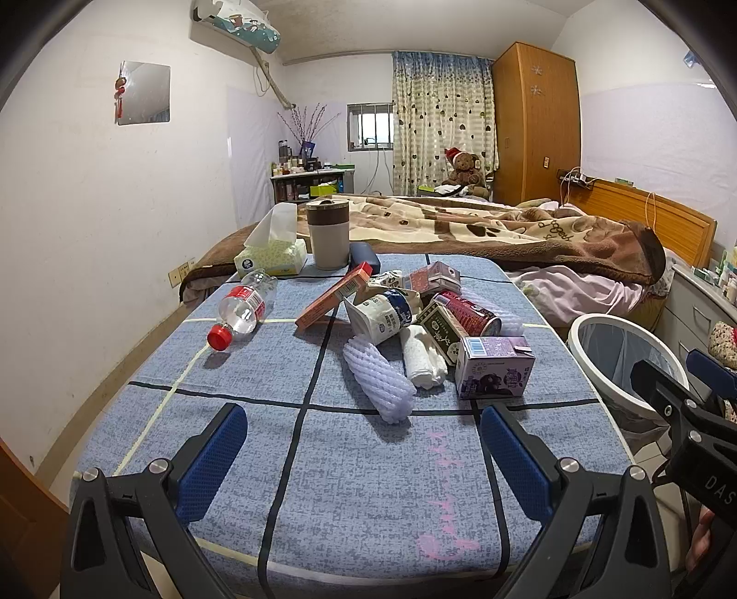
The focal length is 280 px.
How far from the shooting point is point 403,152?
7.875 ft

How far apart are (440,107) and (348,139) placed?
99.6 cm

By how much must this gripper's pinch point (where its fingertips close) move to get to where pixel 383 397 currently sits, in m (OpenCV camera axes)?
(0.015, 0.028, 0.103)

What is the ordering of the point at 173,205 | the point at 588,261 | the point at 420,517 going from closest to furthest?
the point at 420,517 < the point at 588,261 < the point at 173,205

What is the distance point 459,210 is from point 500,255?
902 millimetres

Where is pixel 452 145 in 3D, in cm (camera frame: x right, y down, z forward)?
(85.6, -175.2, 230.9)

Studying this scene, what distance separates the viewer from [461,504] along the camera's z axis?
165mm

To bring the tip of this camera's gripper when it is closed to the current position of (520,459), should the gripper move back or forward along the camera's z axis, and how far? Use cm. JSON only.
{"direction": "back", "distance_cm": 5.8}

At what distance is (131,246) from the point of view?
98.8 centimetres

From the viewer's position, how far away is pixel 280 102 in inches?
84.47

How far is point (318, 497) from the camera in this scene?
17.7 centimetres

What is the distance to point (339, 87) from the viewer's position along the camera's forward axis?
2.139 meters

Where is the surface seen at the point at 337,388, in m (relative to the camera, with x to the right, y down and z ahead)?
(-0.028, 0.066, 0.281)

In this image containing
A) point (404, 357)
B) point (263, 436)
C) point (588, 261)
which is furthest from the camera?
point (588, 261)

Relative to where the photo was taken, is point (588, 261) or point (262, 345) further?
point (588, 261)

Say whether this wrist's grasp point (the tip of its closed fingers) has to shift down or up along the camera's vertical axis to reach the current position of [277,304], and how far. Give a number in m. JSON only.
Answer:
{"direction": "up", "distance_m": 0.065}

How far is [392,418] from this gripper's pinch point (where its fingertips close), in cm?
10.9

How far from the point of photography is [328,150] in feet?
8.279

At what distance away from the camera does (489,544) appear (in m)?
0.133

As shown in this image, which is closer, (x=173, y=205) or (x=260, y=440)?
(x=260, y=440)

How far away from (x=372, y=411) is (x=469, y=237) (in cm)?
91.9

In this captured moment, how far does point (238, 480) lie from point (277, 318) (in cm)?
25.4

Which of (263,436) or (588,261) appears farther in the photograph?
(588,261)

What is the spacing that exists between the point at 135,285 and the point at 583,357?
5.365 feet

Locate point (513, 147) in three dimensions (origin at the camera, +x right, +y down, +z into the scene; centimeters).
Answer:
(125.0, -148.3, 181.4)

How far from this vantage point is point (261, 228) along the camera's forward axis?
0.517 m

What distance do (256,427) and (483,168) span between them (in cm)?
293.4
